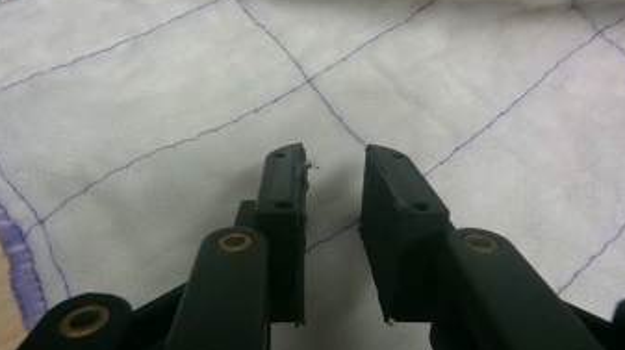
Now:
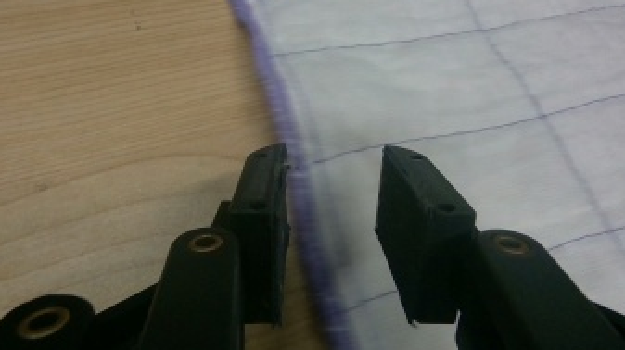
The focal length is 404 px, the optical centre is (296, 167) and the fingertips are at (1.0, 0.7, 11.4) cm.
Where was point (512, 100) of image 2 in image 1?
[273, 72]
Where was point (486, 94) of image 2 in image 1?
[239, 74]
